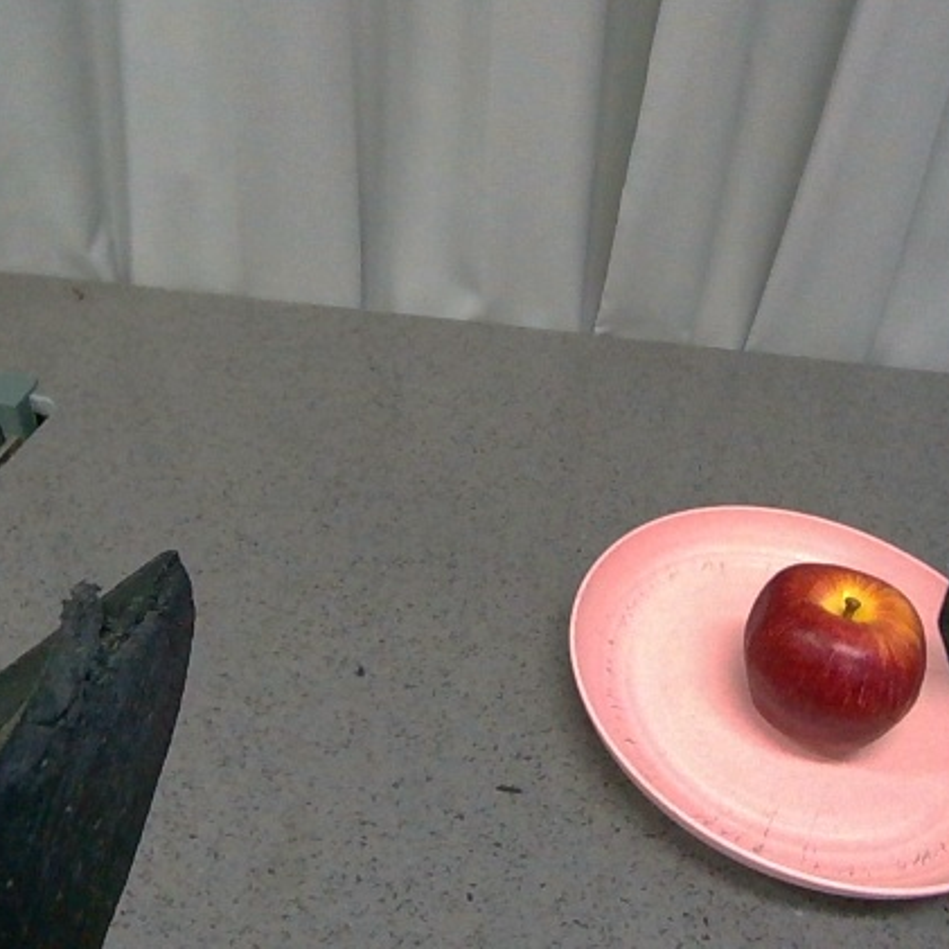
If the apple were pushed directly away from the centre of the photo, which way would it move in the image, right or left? Right.
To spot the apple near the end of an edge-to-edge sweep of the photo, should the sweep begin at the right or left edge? Left.
